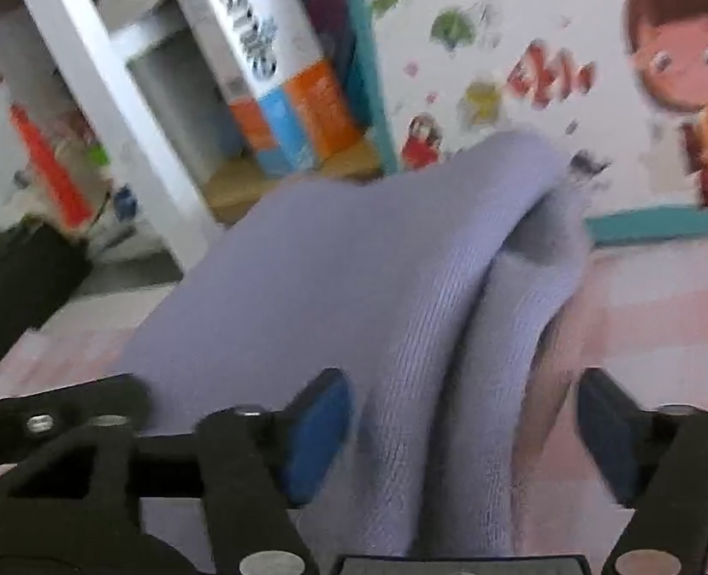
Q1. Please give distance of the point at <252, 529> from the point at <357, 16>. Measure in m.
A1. Somewhere around 0.279 meters.

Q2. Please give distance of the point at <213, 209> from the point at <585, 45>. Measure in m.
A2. Somewhere around 0.274 meters.

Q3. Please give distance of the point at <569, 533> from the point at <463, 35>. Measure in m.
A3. Somewhere around 0.208 meters.

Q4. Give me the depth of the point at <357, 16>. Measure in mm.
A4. Maybe 296 millimeters.

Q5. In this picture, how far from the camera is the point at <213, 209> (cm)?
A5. The depth is 42.6 centimeters.

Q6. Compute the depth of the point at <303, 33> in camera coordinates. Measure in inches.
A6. Roughly 14.0 inches.

